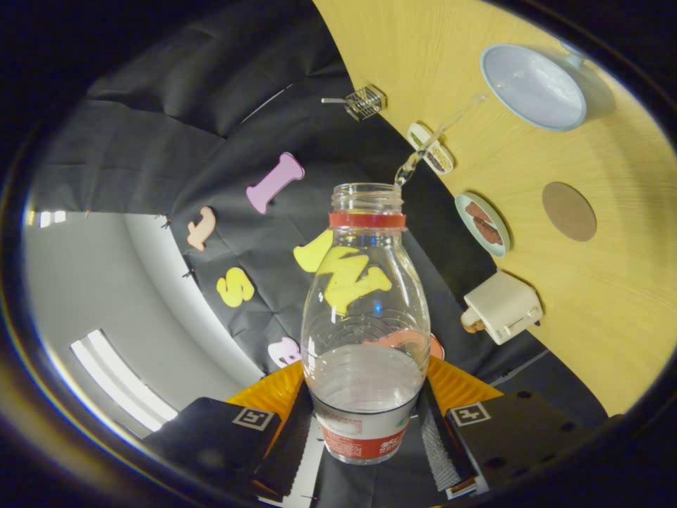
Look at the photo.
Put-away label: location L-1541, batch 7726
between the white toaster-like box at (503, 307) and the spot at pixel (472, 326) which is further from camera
the spot at pixel (472, 326)
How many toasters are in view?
Just one
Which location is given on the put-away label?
Location L-1541
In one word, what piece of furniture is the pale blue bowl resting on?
Table
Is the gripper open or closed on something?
The gripper is closed around a clear bottle.
